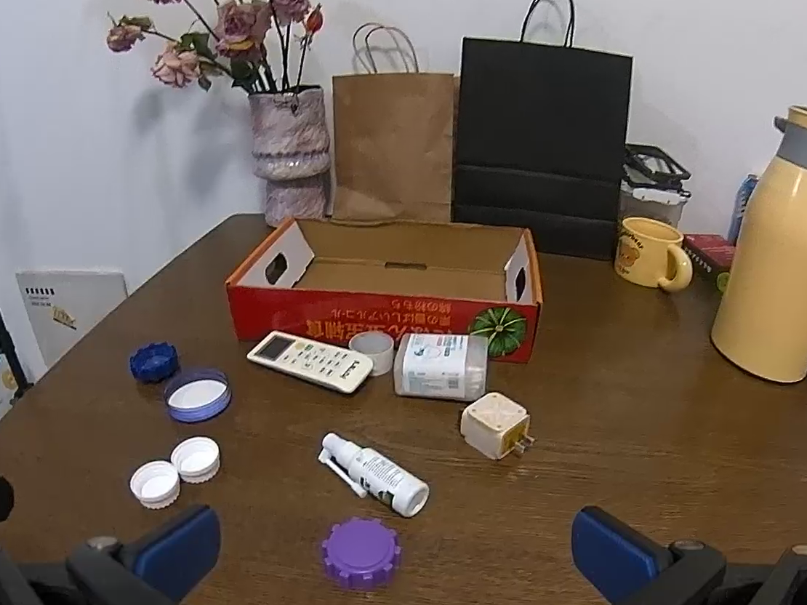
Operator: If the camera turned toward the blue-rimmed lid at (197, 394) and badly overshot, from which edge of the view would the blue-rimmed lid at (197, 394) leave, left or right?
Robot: right
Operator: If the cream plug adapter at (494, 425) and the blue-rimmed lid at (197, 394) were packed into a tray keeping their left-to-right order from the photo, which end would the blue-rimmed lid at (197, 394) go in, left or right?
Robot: left
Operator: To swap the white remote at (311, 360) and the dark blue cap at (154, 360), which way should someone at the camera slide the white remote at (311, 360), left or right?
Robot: left
